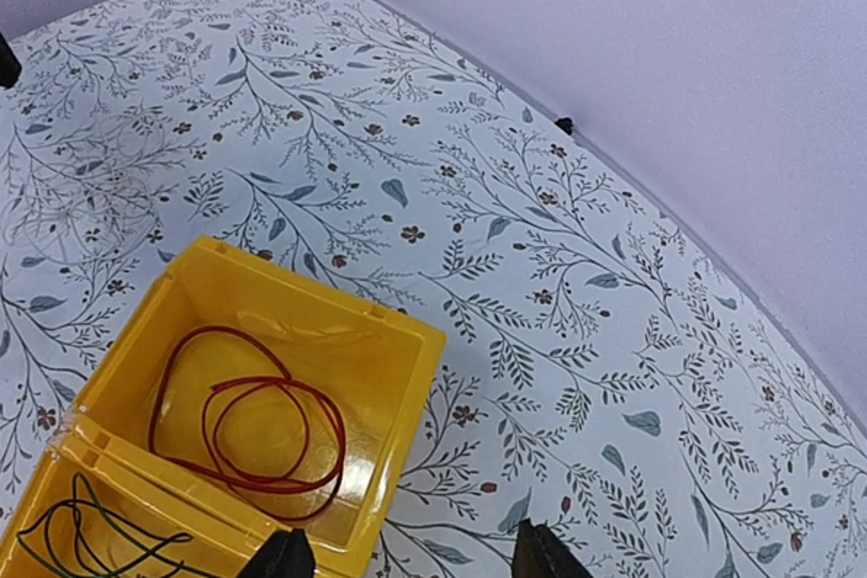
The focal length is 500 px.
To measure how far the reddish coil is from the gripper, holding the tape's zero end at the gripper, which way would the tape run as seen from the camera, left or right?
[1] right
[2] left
2

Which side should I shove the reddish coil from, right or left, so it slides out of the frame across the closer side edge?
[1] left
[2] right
2

